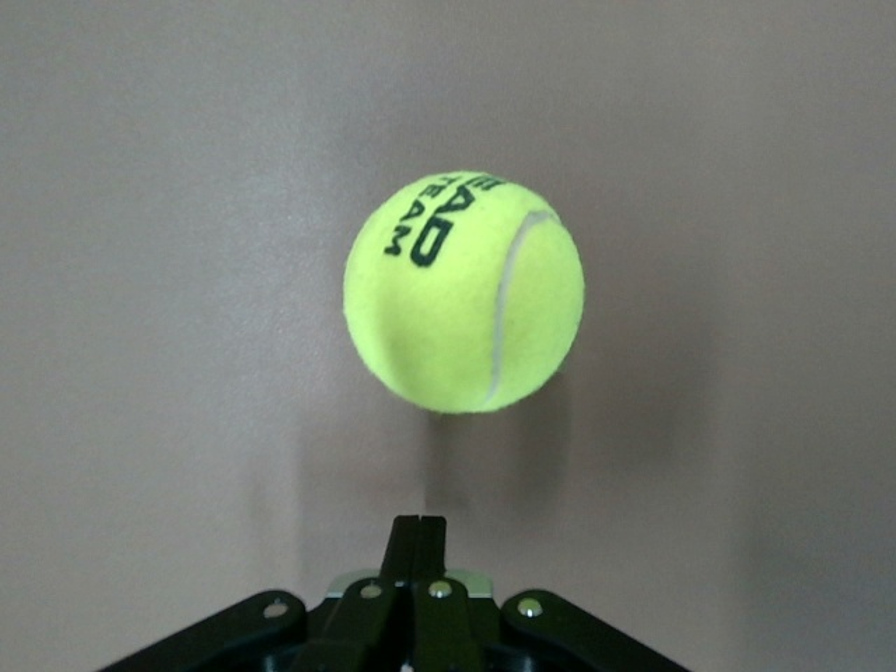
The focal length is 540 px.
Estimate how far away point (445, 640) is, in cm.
9.4
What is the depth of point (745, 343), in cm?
18.7
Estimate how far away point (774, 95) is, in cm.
18.1
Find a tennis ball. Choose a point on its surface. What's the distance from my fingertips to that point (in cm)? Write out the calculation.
Where the fingertips would meet: pixel (418, 547), depth ≈ 16.4 cm
Tennis ball: pixel (465, 286), depth ≈ 12.2 cm
Forward = object depth - fingertip depth = 12.2 - 16.4 = -4.2 cm
Right of the fingertips ≈ 1.3 cm
Down from the fingertips ≈ -7.5 cm
Straight-line distance = √(forward² + right² + down²) = √((-4.2)² + 1.3² + (-7.5)²) = 8.7 cm
